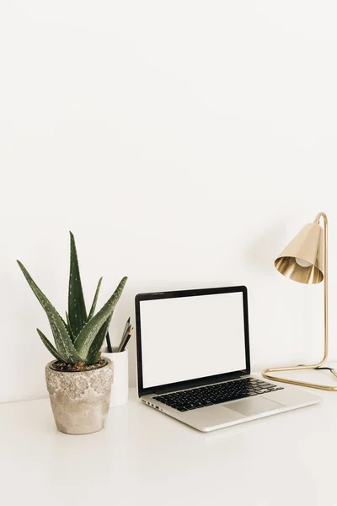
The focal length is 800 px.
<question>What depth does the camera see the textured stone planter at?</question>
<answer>The camera is 1.52 m from the textured stone planter.</answer>
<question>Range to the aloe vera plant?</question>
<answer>Looks like 1.62 m.</answer>
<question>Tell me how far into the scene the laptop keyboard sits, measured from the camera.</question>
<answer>Roughly 1.73 m.</answer>
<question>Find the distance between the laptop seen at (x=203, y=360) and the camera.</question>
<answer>1.81 m from the camera.</answer>
